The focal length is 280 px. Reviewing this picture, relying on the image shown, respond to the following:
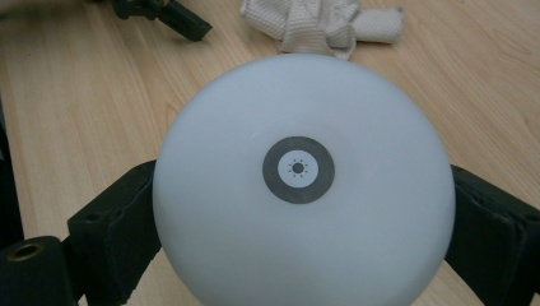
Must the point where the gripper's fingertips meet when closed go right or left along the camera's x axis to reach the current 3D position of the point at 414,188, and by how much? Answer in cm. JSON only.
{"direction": "right", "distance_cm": 2.7}

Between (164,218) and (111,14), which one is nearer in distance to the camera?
(164,218)

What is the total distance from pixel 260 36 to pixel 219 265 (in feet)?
0.766

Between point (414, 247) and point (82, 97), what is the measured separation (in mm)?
273

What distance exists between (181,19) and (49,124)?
14.2 cm

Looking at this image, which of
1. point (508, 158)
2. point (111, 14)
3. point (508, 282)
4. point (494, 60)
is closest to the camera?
point (508, 282)

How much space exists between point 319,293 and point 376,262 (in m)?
0.015

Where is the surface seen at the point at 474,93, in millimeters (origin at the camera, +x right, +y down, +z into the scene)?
(163, -47, 219)

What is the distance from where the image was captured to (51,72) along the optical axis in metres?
0.253

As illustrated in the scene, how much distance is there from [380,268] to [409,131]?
3.5 centimetres

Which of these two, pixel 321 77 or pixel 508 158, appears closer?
pixel 321 77

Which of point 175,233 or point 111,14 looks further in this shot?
point 111,14

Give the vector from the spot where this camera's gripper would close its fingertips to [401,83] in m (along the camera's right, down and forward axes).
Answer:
(0.100, -0.063, 0.114)

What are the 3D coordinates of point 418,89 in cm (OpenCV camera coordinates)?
(12.1, -5.1, 22.3)

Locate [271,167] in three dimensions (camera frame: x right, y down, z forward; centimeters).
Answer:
(0.1, 0.4, 6.7)

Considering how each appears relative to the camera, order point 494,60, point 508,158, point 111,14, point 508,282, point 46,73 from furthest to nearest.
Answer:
point 111,14, point 46,73, point 494,60, point 508,158, point 508,282

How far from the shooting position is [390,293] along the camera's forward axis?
6.1 cm

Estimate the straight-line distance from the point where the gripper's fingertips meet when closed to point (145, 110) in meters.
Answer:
0.167

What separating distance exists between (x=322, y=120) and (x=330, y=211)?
0.023 m

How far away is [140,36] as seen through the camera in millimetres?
264

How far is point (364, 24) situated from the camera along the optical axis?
236mm

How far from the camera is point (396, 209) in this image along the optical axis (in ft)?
0.213

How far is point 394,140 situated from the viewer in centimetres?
7.0

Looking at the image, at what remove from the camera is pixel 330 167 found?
0.219 ft

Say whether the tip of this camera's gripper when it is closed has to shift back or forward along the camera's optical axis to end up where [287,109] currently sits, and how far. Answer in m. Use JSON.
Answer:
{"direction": "back", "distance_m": 0.040}

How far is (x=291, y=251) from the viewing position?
0.062 m

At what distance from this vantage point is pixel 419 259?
6.4 centimetres
